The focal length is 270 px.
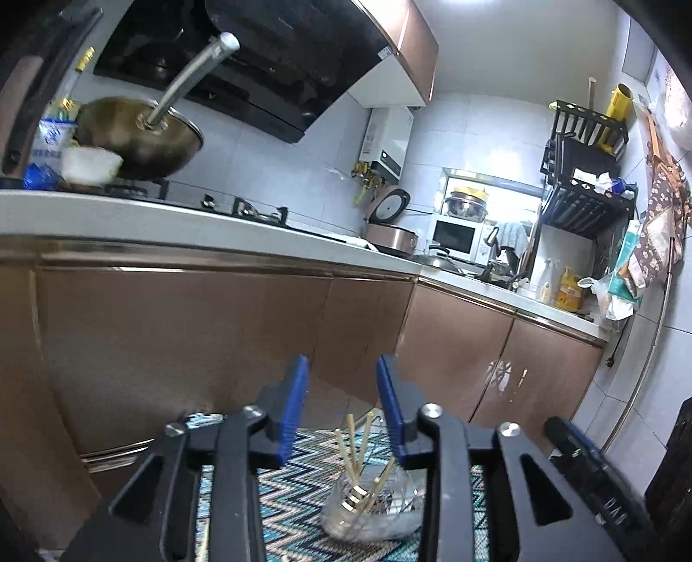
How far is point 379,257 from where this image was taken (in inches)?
29.42

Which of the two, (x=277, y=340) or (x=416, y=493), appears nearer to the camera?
(x=416, y=493)

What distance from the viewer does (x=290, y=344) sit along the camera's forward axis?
561mm

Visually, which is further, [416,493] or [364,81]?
[364,81]

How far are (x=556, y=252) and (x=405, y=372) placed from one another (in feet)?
3.726

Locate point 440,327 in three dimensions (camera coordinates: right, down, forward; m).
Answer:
(0.411, 0.149, 1.049)

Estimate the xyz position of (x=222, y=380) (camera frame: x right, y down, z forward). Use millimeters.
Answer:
(-216, 160, 428)

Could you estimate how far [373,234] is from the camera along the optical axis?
4.997ft

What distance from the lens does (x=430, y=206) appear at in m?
1.617

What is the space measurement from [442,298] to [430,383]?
0.374 meters

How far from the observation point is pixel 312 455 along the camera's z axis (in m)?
0.380

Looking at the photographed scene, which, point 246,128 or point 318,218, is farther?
point 318,218

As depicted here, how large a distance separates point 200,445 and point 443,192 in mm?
1810

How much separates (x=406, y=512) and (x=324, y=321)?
1.540ft

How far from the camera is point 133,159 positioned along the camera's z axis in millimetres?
337

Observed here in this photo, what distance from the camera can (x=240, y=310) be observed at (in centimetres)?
42.0

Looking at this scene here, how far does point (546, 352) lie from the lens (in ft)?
2.613

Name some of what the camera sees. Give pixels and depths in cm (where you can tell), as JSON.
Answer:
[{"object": "holder", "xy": [372, 510], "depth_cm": 21.8}, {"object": "chopsticks", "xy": [350, 453]}]
